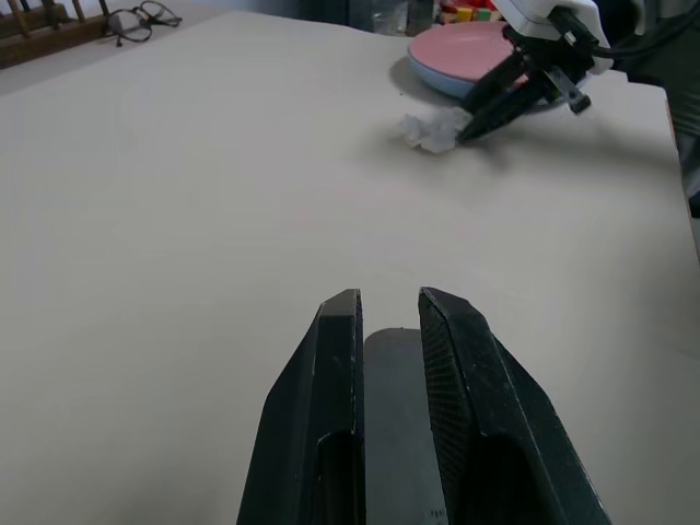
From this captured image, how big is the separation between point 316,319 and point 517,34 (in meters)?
0.315

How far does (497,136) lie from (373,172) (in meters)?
0.124

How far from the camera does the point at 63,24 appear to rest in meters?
0.528

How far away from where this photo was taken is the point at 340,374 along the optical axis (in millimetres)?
65

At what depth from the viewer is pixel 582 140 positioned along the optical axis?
363mm

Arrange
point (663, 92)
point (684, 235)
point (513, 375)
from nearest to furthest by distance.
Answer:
point (513, 375) → point (684, 235) → point (663, 92)

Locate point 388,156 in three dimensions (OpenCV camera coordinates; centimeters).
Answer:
(2.9, -8.4, 33.6)

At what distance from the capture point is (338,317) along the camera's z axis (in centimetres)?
7.8

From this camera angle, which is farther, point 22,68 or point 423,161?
point 22,68

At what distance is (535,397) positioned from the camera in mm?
64

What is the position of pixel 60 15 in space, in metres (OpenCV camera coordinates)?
(-0.395, -0.339, 0.576)

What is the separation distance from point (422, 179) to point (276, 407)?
0.885 ft

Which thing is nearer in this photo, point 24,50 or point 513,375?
point 513,375

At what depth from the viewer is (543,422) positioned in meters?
0.061

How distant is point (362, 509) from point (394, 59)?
0.531m

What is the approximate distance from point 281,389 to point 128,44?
2.043ft

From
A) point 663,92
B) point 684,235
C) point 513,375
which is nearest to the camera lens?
point 513,375

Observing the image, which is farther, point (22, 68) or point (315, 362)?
point (22, 68)

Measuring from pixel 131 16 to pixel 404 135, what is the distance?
0.511 metres

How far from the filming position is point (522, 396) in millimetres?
63

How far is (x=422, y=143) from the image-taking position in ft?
1.136

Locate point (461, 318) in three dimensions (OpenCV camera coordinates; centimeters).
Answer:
(2.0, 1.0, 7.7)

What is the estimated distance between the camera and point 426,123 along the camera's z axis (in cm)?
36.0
